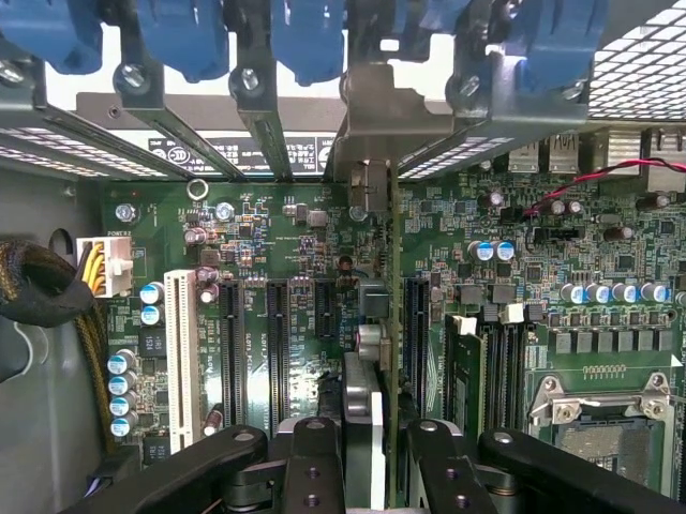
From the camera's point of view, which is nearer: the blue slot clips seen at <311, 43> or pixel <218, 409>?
the blue slot clips seen at <311, 43>
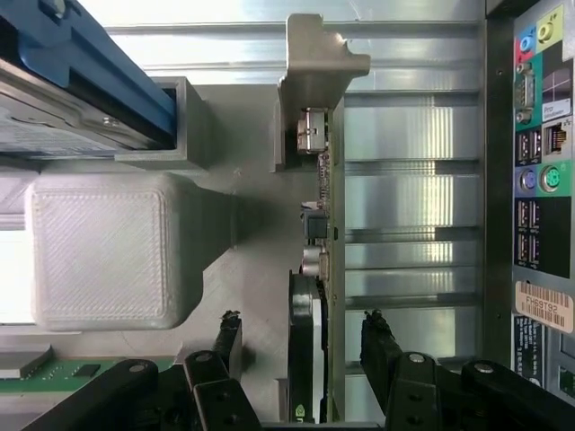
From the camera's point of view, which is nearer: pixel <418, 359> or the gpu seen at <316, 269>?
pixel <418, 359>
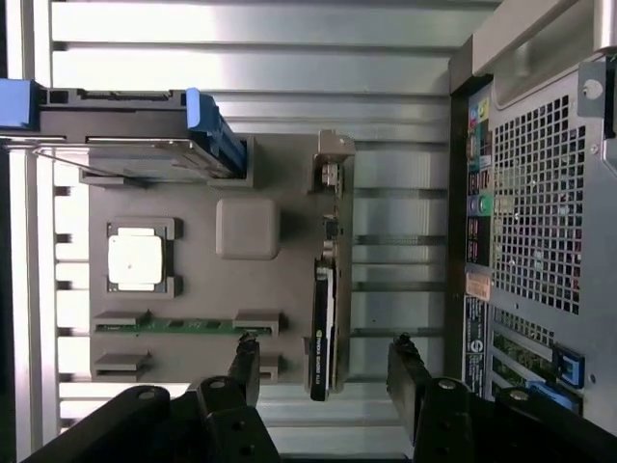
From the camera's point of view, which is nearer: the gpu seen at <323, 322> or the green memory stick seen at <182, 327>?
the gpu
